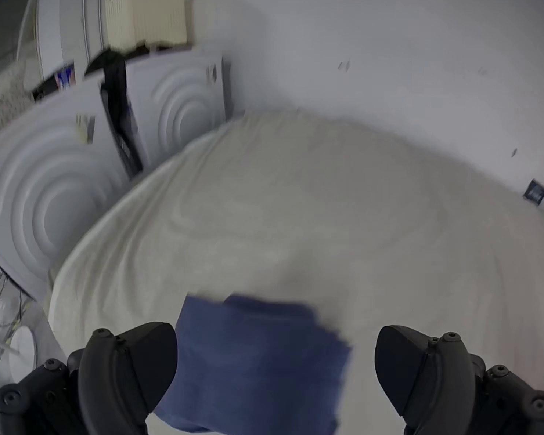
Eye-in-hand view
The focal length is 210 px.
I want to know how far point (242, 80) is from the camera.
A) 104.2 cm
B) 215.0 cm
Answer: A
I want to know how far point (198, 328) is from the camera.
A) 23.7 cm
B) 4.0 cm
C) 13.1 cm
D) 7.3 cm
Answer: A
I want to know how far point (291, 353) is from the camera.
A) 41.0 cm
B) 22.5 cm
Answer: B
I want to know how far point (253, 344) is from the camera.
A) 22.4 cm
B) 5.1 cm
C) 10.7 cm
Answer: A
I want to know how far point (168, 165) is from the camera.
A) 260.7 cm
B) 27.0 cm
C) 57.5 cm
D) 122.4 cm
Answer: C
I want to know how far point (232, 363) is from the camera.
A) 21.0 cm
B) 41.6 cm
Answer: A
